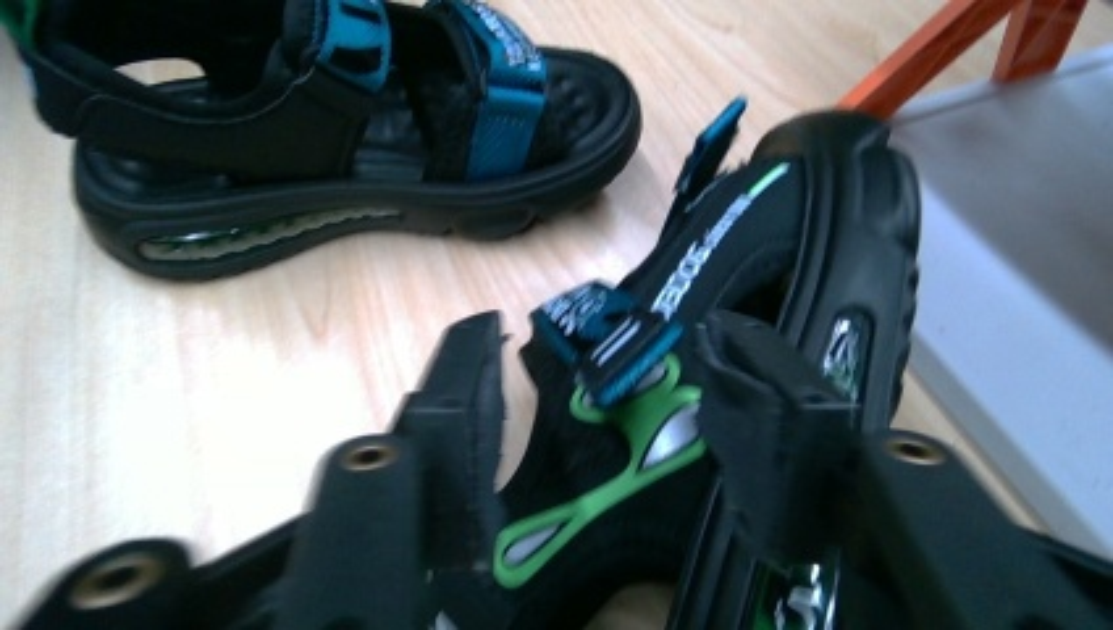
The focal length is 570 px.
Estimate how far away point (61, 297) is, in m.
0.185
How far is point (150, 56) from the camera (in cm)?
17.3
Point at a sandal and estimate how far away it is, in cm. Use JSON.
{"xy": [334, 166], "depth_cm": 17.8}
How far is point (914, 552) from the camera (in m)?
0.050
